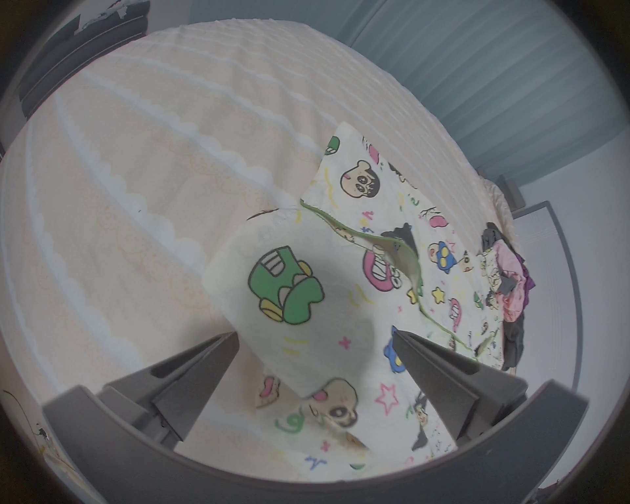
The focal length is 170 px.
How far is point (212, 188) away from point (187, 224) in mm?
32

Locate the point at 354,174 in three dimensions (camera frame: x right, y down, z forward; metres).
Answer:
(0.043, -0.082, 0.169)

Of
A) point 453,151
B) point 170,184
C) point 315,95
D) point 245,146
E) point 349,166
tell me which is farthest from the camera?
point 453,151

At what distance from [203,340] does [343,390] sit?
0.315 ft

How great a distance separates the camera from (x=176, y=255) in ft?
0.287

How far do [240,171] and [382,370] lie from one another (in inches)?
7.56

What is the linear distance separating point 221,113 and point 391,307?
0.242 meters

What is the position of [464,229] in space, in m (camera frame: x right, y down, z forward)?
(0.340, -0.050, 0.304)

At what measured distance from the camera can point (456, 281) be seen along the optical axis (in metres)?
0.208

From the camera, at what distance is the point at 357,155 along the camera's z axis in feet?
0.580

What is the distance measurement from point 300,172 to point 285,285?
100 mm

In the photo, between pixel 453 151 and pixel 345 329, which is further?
pixel 453 151

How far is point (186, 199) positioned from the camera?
0.321 feet

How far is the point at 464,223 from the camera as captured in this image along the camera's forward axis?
0.314m

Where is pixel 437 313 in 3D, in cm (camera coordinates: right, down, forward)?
(15.3, 7.7, 17.5)

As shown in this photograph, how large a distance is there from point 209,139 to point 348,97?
0.273 meters

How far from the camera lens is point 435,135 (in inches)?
18.35

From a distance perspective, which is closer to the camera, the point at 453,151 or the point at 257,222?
the point at 257,222

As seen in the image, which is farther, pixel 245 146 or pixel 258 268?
pixel 245 146

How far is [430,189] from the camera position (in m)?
0.262

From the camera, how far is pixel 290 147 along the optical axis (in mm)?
147

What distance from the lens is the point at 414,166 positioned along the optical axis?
26.0 cm

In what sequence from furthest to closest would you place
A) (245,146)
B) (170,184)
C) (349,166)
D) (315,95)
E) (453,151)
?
(453,151), (315,95), (349,166), (245,146), (170,184)
